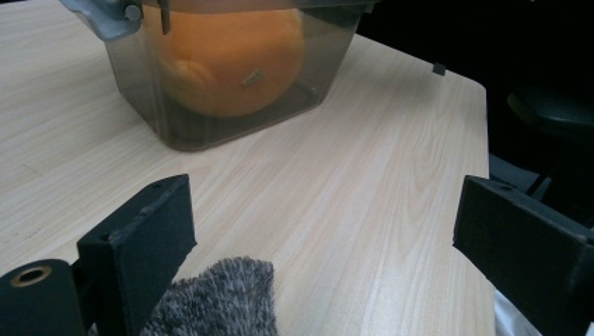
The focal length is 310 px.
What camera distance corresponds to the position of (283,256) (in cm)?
20.5

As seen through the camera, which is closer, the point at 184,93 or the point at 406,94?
the point at 184,93

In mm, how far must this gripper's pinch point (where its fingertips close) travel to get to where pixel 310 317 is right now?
105

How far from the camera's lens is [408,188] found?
0.284 meters

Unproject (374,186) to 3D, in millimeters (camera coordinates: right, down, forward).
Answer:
(70, 17, 275)

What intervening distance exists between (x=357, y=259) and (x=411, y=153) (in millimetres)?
157

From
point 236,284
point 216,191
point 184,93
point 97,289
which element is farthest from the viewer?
point 216,191

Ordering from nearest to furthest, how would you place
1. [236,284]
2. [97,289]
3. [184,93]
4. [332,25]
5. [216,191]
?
1. [97,289]
2. [236,284]
3. [184,93]
4. [216,191]
5. [332,25]

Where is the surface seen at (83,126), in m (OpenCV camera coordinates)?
(-0.179, -0.035, 0.253)

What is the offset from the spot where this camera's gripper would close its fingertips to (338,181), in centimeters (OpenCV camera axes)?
(2.7, 0.4, 15.7)

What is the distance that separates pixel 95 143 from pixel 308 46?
19.3 centimetres

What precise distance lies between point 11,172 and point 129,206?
8.07 inches

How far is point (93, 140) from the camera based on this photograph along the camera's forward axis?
0.799ft

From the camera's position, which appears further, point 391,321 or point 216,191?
point 216,191

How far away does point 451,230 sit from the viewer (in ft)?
0.840

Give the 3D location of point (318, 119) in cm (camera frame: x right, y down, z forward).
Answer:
(2.4, -5.3, 33.5)

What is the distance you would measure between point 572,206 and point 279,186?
0.471 m

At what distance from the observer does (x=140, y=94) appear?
243mm

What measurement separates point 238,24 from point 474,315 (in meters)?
0.249

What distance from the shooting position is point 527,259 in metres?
0.070

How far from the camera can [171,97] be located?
0.696ft

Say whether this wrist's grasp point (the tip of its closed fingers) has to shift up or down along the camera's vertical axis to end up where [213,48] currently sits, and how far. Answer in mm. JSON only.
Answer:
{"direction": "up", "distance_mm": 86}

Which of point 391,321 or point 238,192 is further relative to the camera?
point 238,192

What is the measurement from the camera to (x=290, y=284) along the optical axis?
0.192m

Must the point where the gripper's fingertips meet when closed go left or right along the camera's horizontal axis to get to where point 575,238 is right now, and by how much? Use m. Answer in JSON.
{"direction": "right", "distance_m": 0.046}

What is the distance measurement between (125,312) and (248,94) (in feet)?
0.685

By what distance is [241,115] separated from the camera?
0.263 metres
